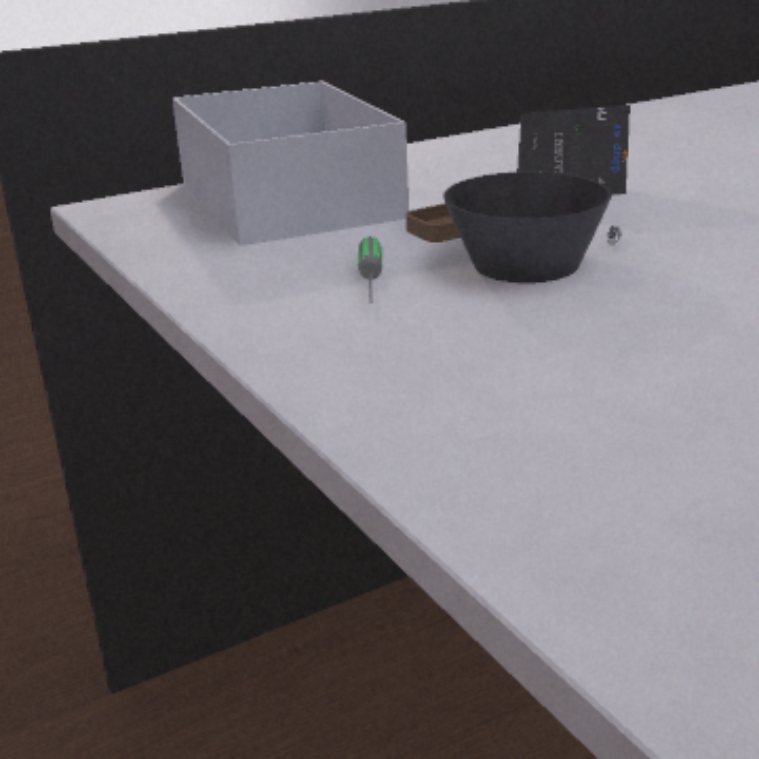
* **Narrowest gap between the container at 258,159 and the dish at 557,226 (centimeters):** 10.7
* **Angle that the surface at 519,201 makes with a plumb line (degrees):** 22
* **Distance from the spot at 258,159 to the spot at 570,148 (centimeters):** 32.1
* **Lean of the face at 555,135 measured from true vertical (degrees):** 0
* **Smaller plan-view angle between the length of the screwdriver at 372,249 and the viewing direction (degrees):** 1
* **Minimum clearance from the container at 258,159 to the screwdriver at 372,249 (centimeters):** 8.6
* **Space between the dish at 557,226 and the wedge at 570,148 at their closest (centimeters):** 11.3
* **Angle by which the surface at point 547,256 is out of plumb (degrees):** 23
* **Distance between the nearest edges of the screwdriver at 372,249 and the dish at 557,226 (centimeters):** 7.0
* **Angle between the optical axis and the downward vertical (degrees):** 64
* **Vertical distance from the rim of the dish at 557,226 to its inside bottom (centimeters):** 6.1
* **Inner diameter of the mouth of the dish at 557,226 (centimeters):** 13.7
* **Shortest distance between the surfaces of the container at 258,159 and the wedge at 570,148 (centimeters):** 12.1
